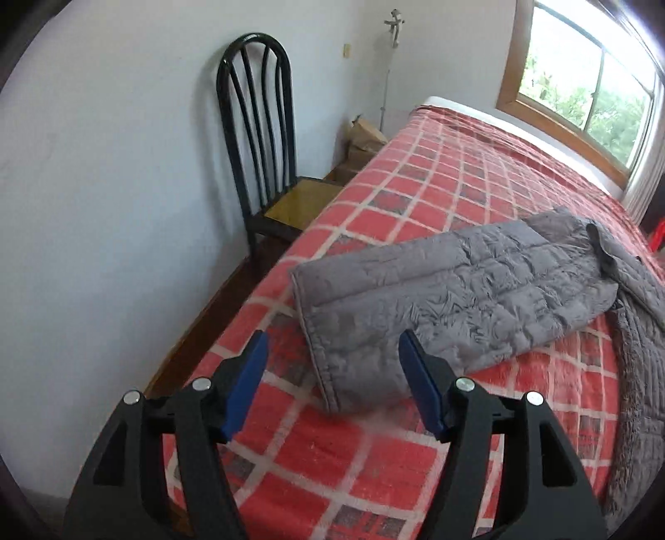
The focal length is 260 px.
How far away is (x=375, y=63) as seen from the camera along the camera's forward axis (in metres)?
1.315

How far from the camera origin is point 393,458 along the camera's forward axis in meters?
0.123

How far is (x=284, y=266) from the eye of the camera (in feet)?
0.740

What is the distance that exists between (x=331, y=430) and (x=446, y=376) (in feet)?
0.295

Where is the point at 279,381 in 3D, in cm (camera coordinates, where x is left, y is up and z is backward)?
(3.5, -7.0, -15.2)

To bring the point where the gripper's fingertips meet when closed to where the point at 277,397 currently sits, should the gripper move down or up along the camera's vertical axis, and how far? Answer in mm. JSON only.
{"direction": "down", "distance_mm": 44}

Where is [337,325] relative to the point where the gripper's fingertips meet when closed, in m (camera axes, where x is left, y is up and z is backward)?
(-0.002, 0.000, -0.034)

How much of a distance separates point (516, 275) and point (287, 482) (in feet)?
0.835

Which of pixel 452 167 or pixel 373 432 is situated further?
pixel 452 167

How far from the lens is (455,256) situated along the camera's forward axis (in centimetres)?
20.9

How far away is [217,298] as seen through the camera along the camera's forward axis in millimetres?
968

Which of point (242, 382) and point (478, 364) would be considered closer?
point (242, 382)

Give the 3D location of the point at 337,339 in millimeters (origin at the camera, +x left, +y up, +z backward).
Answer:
(-2, -42, -159)

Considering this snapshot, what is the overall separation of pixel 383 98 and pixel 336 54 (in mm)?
657

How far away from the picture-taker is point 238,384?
0.257ft

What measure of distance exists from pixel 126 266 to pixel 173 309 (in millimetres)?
266

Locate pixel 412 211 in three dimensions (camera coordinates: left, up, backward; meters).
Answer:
(-0.091, 0.072, -0.283)

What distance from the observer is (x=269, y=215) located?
91.1 centimetres

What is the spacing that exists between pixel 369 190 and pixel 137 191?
57.7 centimetres

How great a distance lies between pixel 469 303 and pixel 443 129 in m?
0.550

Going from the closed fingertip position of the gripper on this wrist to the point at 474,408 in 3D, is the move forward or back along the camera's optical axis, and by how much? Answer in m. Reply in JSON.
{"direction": "back", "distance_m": 0.071}

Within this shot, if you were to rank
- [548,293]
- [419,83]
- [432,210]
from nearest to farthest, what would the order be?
[548,293], [432,210], [419,83]

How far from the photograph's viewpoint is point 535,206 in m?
0.328

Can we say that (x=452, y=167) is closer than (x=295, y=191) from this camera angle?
Yes

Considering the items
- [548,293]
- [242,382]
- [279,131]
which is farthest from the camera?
[279,131]

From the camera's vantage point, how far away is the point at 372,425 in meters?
0.136

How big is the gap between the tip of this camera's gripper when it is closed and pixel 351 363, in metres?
0.032
